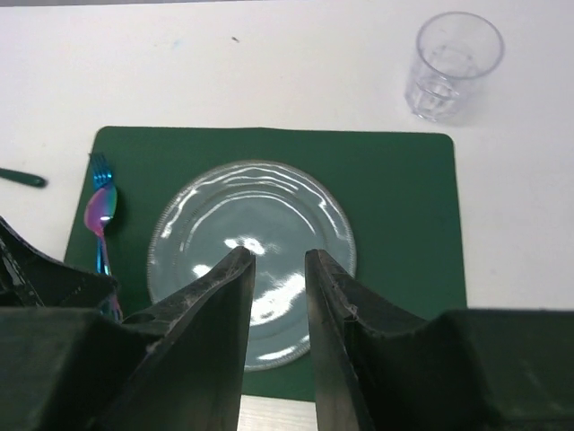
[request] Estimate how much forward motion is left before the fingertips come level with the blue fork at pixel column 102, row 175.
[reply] 22.9 cm.
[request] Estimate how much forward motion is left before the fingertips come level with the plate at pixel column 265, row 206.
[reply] 17.9 cm.
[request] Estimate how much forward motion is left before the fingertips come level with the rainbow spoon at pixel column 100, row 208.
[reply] 18.2 cm.
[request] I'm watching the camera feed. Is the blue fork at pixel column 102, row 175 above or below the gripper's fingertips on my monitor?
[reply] Above.
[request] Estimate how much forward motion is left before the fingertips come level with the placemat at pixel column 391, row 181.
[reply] 20.4 cm.
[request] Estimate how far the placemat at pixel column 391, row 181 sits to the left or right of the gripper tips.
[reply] 12.3 cm to the right.
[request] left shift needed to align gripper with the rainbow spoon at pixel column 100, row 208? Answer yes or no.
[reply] Yes.
